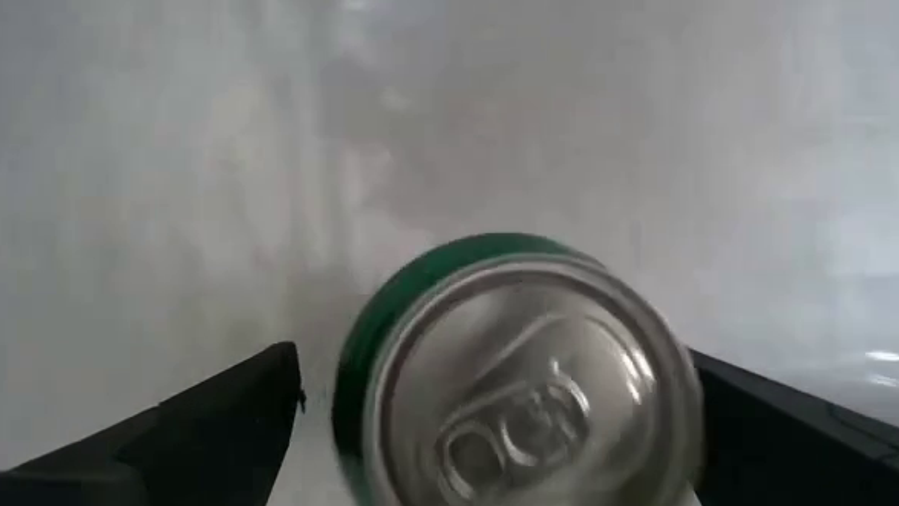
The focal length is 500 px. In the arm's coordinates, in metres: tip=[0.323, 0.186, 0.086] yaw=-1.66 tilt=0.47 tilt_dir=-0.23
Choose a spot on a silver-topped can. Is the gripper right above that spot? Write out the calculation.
Silver-topped can: pixel (518, 419)
Spot straight below the gripper: (480, 361)
Gap right in the picture ≈ 0.003 m
Gap up in the picture ≈ -0.009 m
Picture right, in the arm's axes = (cos(yaw), sin(yaw)) = (cos(-1.66), sin(-1.66)) = (-0.089, -0.996)
Picture up, in the arm's axes = (-sin(yaw), cos(yaw)) = (0.996, -0.089)
Move = gap right * picture right + gap up * picture up = 0.003 * (-0.089, -0.996) + (-0.009) * (0.996, -0.089) = (-0.009, -0.002) m
New position = tip + move = (0.323, 0.186) + (-0.009, -0.002) = (0.314, 0.184) m
Distance to move = sqrt((-0.009)^2 + (-0.002)^2) = 0.009 m
Lined up (within 0.02 m)? 0.009 < 0.02, so yes
